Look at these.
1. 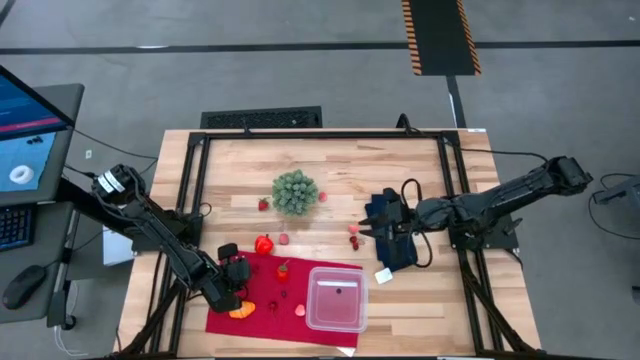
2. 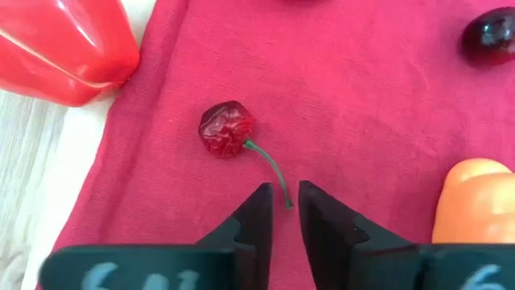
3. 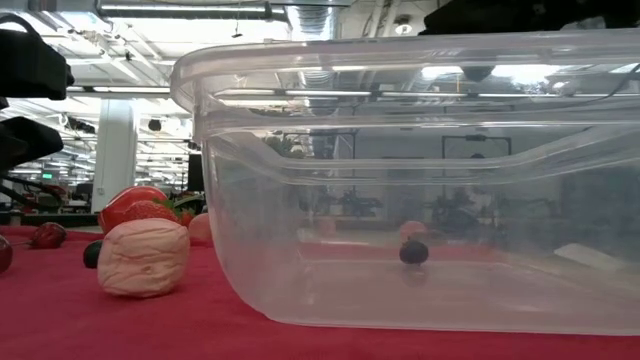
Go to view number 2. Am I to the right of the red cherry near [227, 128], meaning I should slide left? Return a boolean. true
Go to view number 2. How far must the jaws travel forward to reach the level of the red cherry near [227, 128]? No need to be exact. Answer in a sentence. Along the tool axis, the red cherry near [227, 128] sits beyond the tool tip by 1cm.
